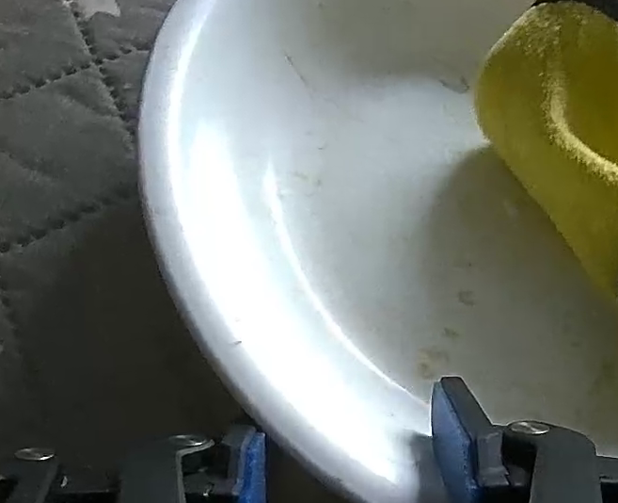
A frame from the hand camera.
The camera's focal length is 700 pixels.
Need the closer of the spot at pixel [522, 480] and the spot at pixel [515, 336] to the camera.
the spot at pixel [522, 480]

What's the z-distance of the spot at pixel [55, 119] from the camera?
about 8.5 inches

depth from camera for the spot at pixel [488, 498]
about 4.1 inches

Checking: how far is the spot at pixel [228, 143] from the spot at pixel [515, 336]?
about 3.9 inches

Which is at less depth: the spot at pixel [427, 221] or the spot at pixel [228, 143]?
the spot at pixel [228, 143]

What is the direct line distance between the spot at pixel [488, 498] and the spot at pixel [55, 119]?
about 7.0 inches

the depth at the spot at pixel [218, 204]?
about 6.6 inches

